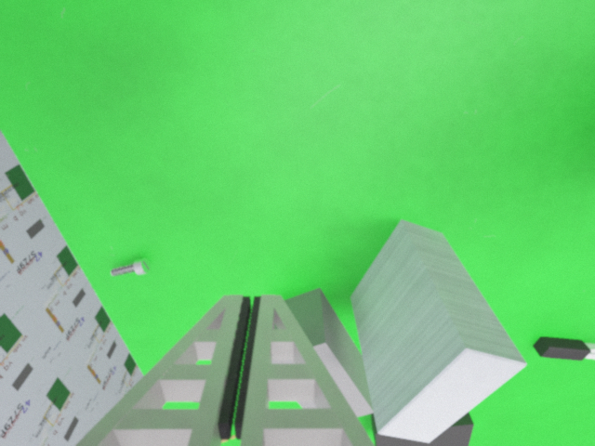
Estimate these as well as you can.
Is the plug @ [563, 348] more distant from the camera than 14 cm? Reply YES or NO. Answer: YES
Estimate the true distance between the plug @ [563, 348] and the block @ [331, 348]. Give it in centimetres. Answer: approx 20.9 cm
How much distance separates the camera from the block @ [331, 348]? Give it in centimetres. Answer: Roughly 21.6 cm from the viewpoint.
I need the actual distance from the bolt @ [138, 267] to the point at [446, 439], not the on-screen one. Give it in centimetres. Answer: Roughly 32.5 cm.
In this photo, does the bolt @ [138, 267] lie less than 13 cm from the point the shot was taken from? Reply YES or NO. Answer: NO
